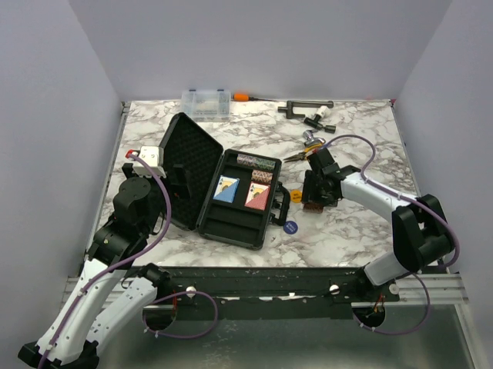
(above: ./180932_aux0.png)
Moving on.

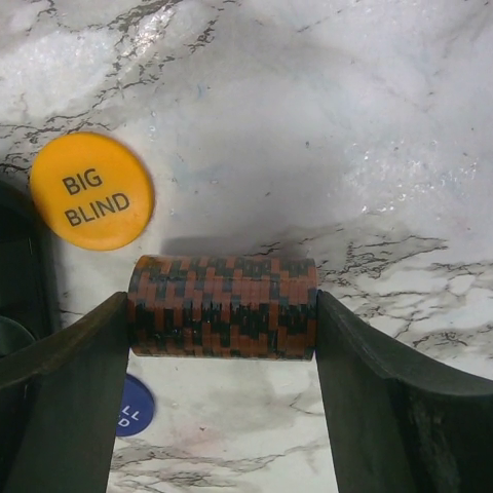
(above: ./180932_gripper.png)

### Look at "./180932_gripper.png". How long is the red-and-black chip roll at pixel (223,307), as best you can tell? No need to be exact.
0.06 m.

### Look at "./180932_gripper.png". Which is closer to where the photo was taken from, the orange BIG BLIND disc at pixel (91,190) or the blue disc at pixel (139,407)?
The orange BIG BLIND disc.

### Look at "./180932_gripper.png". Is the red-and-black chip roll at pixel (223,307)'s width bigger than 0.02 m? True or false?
True.

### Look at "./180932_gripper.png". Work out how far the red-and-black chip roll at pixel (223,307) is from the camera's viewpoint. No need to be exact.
0.14 m.

